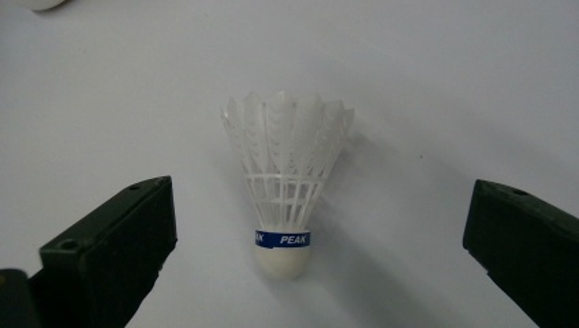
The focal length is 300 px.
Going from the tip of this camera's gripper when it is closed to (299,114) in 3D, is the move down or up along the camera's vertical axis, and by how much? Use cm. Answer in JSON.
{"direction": "up", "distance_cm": 2.6}

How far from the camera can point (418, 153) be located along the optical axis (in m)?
0.154

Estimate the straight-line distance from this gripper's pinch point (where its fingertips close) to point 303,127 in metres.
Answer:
0.022

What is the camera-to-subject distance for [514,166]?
143 millimetres

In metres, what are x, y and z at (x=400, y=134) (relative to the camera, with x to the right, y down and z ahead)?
(0.060, -0.016, 0.160)

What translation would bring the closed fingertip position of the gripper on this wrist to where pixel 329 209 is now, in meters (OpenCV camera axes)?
(0.012, 0.017, 0.040)

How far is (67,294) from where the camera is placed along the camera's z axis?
0.180 ft

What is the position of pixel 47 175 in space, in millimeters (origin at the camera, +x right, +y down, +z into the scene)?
(-161, 8, 196)

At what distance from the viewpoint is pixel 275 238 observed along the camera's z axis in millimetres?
128

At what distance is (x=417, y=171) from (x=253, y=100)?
0.297 ft

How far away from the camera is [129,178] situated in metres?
0.183

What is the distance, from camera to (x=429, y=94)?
0.542 feet

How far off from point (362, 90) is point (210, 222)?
0.114m

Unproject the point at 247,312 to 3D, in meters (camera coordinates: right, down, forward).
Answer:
(-0.020, 0.071, 0.141)

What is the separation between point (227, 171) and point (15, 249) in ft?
0.457

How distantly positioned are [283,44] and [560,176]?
0.168 metres

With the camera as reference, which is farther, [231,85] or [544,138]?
[231,85]

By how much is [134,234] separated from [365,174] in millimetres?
115

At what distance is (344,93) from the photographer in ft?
0.577

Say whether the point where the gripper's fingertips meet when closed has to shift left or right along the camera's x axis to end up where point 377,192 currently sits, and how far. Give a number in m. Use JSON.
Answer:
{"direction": "right", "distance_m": 0.036}

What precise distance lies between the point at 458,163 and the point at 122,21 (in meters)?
0.268

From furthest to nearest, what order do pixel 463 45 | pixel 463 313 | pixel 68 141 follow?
pixel 68 141
pixel 463 45
pixel 463 313

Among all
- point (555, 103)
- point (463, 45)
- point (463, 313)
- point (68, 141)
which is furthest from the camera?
point (68, 141)

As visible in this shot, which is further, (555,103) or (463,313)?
(555,103)

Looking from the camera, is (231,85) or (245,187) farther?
(231,85)

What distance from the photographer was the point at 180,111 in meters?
0.195

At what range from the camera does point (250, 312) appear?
0.141m
